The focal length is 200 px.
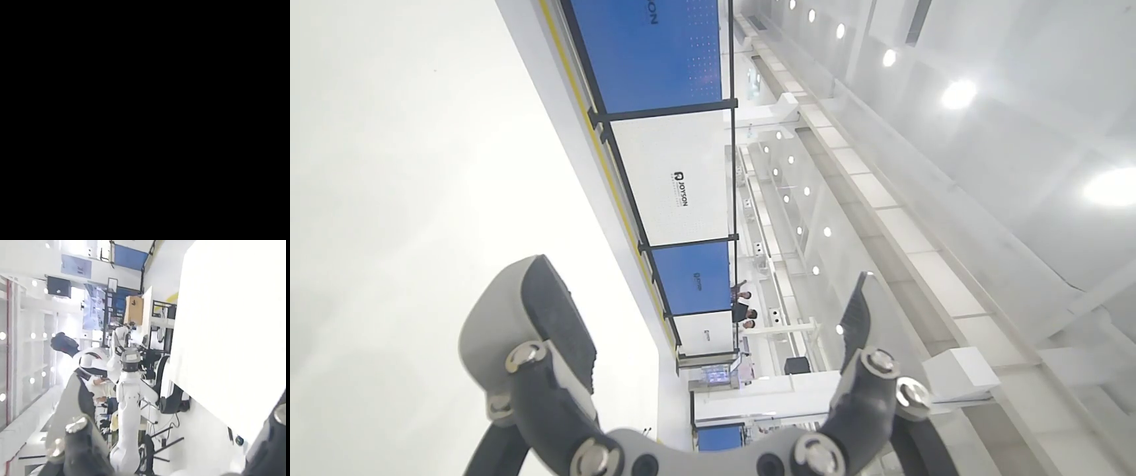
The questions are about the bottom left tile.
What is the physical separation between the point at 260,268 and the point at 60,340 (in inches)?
80.10

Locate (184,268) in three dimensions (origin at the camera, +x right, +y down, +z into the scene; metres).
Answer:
(0.195, -0.394, 0.827)

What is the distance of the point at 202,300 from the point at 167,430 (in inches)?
106.06

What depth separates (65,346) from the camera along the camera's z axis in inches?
83.26

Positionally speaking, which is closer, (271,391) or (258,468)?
(258,468)

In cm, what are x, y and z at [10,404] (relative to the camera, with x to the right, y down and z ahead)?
(-301.4, 112.0, 517.3)

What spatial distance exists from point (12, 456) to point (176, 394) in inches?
181.22

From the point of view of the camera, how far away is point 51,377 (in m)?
6.111

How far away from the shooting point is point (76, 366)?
2.091 metres

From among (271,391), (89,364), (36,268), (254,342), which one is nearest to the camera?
(271,391)

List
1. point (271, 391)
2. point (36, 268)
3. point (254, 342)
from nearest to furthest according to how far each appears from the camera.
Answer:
point (271, 391) < point (254, 342) < point (36, 268)

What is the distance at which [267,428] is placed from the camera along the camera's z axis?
0.066 meters

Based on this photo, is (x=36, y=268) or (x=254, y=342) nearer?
(x=254, y=342)

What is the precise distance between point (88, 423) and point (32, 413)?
602.5 centimetres

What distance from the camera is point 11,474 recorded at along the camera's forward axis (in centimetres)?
516.9

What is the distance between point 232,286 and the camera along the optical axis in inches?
18.05

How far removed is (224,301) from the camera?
488 mm

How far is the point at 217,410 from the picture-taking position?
0.469m

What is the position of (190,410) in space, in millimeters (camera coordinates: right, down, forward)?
(608, 644, 2257)

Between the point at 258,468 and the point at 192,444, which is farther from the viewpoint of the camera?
the point at 192,444

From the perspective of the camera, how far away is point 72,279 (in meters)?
5.506

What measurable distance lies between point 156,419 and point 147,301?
2.171 meters

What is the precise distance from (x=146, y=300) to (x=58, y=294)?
4046 millimetres
